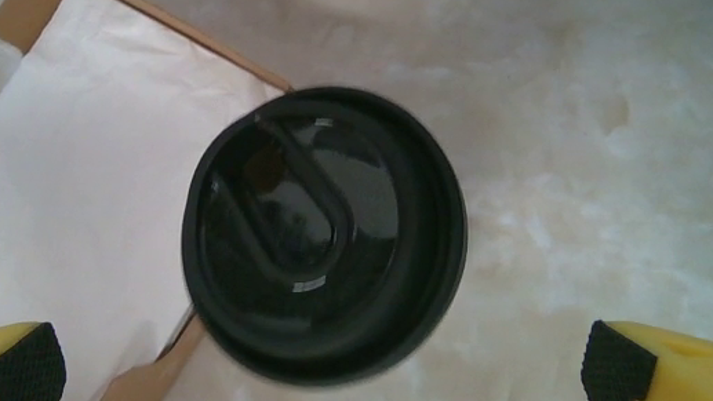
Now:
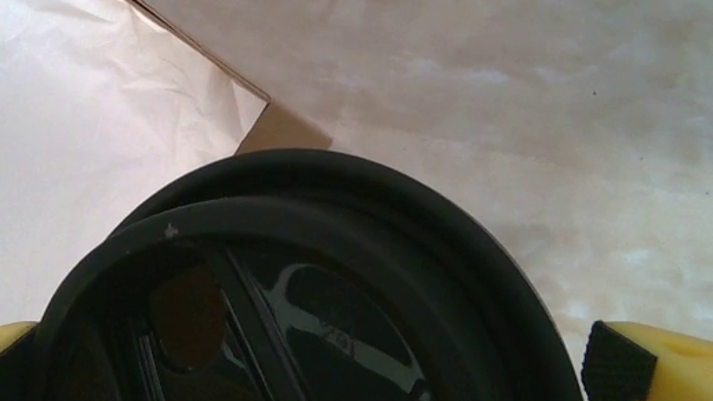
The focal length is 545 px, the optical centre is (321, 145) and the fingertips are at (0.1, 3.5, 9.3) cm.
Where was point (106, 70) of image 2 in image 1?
[176, 86]
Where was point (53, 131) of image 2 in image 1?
[139, 131]
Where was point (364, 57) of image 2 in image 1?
[354, 66]
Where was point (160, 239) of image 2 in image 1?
[250, 123]
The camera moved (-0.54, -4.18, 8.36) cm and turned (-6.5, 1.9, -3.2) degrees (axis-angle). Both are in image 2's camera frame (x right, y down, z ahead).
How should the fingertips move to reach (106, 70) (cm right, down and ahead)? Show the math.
In image 1: (176, 86)
Lens distortion: small
With the camera's turn undone = (176, 86) rotated by (6.5, -1.9, 3.2) degrees = (159, 13)
Parallax in y = 13 - 70 = -57 px
Pixels from centre = 13 - 145 = -132 px
Depth = (focal length · move down - pixels from centre · move ahead) / parallax = (545 · (-4.18) - (-132) · 8.36) / (-57) = (-2278.1 - (-1103.52)) / (-57) = -1174.58 / (-57) = 20.6 cm
Right of the camera = (x - centre x) · depth / focal length = (106 - 321) · 20.6 / 545 = -8.1 cm
Down from the camera = (y - centre y) · depth / focal length = (70 - 145) · 20.6 / 545 = -2.8 cm
From the fingertips = (right, down, depth) - fingertips = (-8.1, -2.8, 20.6) - (0.1, 3.5, 9.3) = (-8.2, -6.3, 11.3) cm
Would closing now pinch that exact spot? no
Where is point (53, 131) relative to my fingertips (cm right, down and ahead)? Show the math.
In image 1: (139, 131)
Lens distortion: small
With the camera's turn undone = (139, 131) rotated by (6.5, -1.9, 3.2) degrees = (119, 57)
Parallax in y = 57 - 131 = -74 px
Pixels from centre = 57 - 145 = -88 px
Depth = (focal length · move down - pixels from centre · move ahead) / parallax = (545 · (-4.18) - (-88) · 8.36) / (-74) = (-2278.1 - (-735.68)) / (-74) = -1542.42 / (-74) = 20.8 cm
Right of the camera = (x - centre x) · depth / focal length = (53 - 321) · 20.8 / 545 = -10.2 cm
Down from the camera = (y - centre y) · depth / focal length = (131 - 145) · 20.8 / 545 = -0.5 cm
From the fingertips = (right, down, depth) - fingertips = (-10.2, -0.5, 20.8) - (0.1, 3.5, 9.3) = (-10.3, -4.0, 11.5) cm
Would closing now pinch that exact spot? no
